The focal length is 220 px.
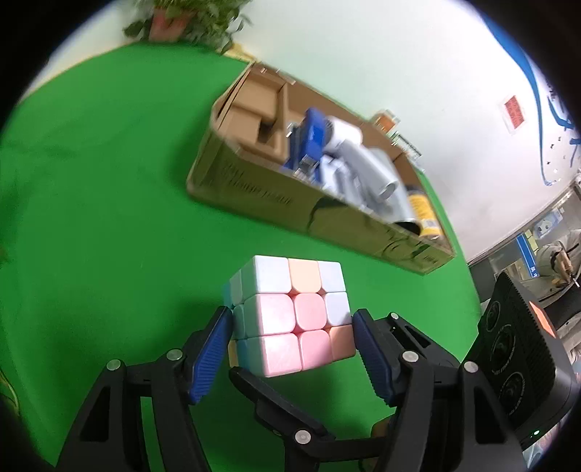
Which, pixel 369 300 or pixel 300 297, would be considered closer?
pixel 300 297

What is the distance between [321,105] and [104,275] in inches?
19.66

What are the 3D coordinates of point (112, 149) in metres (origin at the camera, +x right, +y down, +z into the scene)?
(-0.222, -0.125, 0.189)

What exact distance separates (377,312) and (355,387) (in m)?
0.100

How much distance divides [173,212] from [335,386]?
0.235 meters

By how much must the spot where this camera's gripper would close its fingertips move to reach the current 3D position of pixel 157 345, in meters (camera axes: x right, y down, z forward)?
(-0.103, 0.039, 0.007)

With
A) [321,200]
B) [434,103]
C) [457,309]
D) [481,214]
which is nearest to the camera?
[321,200]

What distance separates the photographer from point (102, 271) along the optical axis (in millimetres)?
142

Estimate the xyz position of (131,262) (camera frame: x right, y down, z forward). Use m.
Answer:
(-0.140, 0.011, 0.160)

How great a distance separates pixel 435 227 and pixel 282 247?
23.8 cm

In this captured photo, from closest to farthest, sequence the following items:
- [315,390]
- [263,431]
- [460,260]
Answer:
[263,431] < [315,390] < [460,260]

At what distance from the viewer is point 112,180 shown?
17.7 centimetres

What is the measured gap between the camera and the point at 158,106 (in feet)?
0.846

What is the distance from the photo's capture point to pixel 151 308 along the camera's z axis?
5.93 inches

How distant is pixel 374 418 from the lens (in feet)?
0.598

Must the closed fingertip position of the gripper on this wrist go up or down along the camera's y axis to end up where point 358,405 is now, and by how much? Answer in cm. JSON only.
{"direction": "down", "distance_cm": 12.7}

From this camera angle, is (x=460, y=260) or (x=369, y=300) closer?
(x=369, y=300)

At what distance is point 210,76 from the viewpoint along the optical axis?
38.1 centimetres

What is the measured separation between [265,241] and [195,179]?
9.8 centimetres

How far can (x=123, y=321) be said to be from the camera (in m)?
0.133

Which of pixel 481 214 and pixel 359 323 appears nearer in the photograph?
pixel 359 323

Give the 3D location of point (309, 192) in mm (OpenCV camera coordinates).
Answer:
(17, -53, 203)

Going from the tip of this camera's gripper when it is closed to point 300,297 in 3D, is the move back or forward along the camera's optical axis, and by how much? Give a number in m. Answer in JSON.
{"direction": "back", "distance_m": 0.025}

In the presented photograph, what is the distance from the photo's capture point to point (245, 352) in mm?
101

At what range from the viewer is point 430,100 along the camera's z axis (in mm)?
706

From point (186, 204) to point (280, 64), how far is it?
83.2cm

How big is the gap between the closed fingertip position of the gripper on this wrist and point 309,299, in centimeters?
2.8
